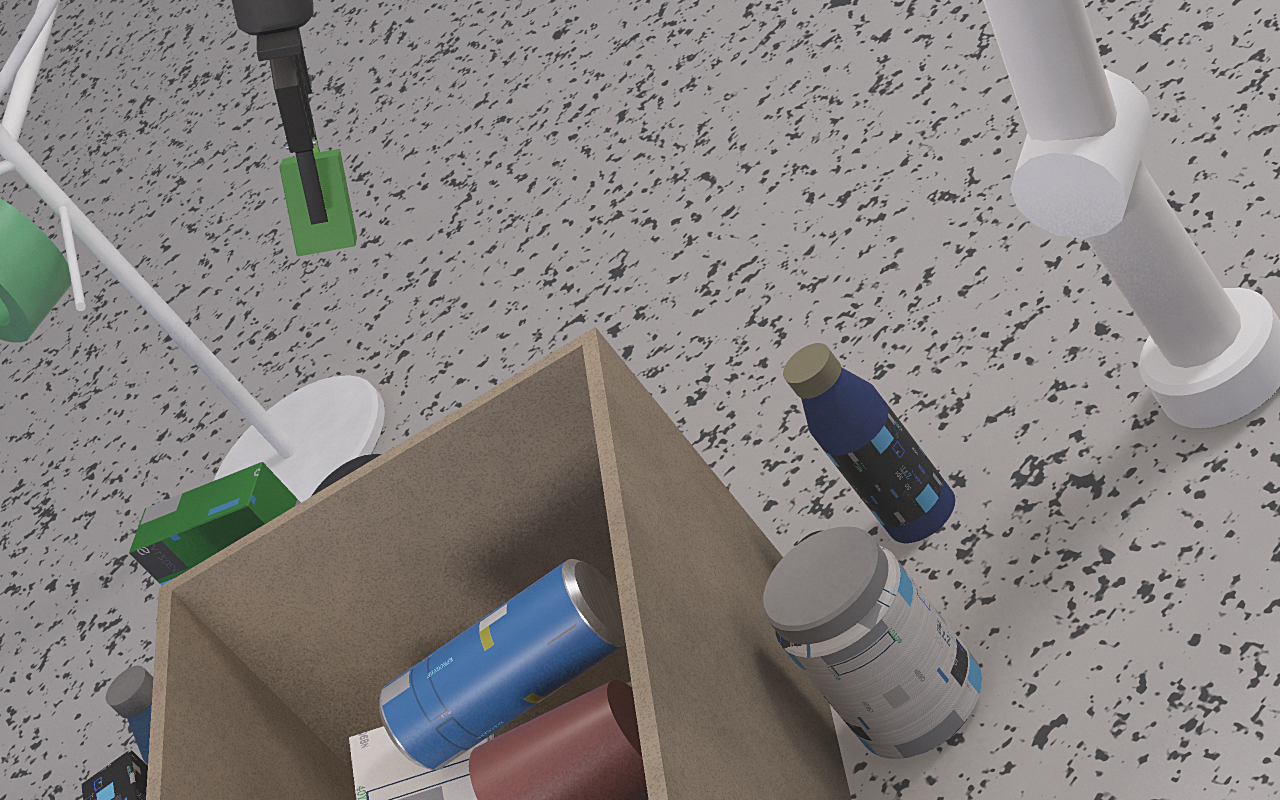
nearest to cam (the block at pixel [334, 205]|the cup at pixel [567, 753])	the cup
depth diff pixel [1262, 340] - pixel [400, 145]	-2.7 feet
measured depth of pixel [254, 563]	5.4 feet
